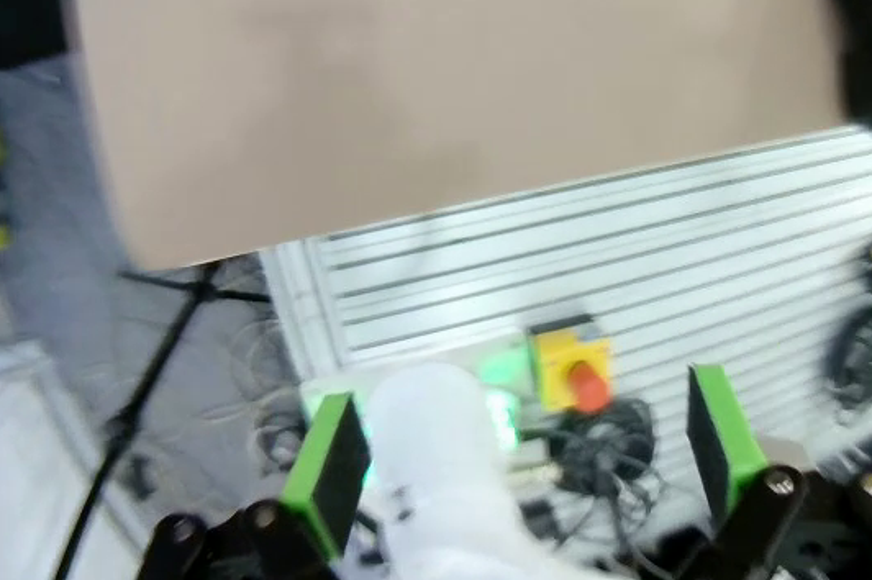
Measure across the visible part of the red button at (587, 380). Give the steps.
Physical span ≈ 5.2 cm
Opposite edges: (582, 360), (595, 410)
Span in pixels = sqrt((595 - 582)^2 + (410 - 360)^2) = 52 px
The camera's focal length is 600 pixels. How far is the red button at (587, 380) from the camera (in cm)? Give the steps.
Distance from the camera = focal length * physical span / span in pixels = 600 * 5.2 / 52 = 60.0 cm
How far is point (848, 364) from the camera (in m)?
0.764
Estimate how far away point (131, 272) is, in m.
1.224
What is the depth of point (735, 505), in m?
0.092
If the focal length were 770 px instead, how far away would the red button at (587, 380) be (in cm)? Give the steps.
Distance from the camera = focal length * physical span / span in pixels = 770 * 5.2 / 52 = 77.0 cm
